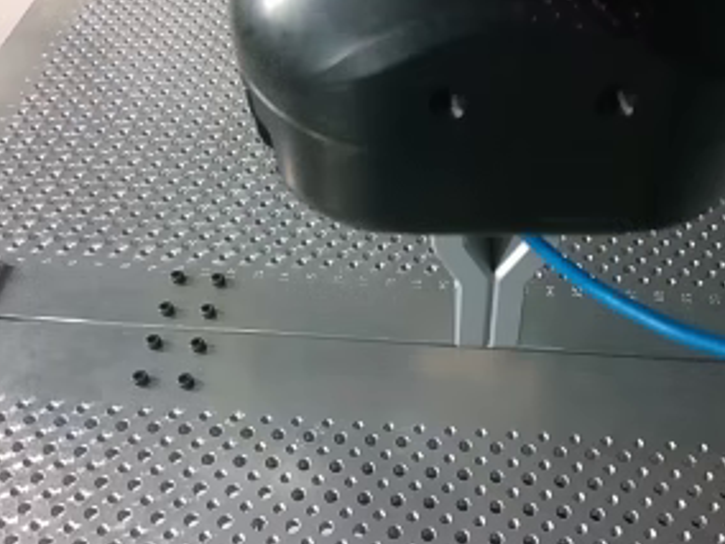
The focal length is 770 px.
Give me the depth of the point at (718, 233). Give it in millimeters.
602 mm.

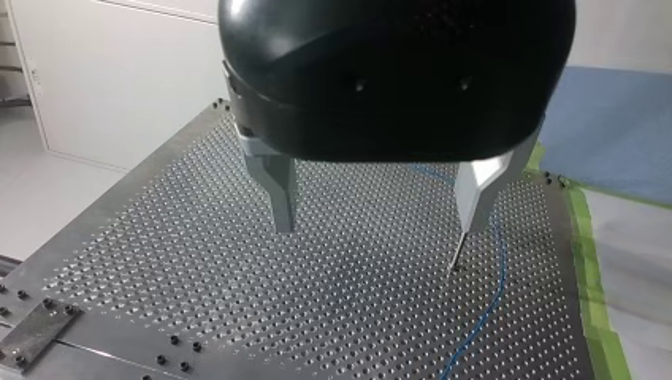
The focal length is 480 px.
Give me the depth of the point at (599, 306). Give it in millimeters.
758 mm.

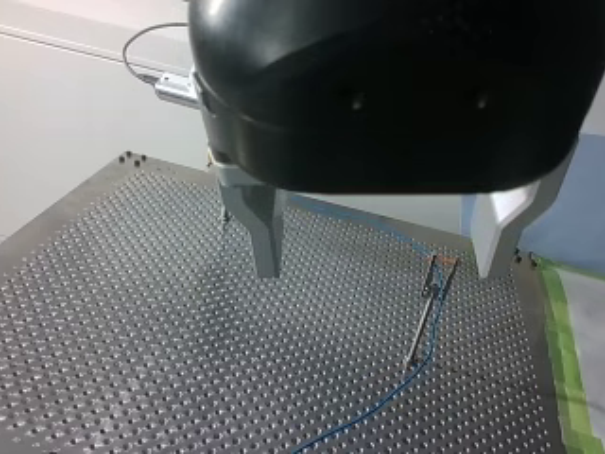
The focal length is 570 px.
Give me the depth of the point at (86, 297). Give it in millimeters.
766 mm.

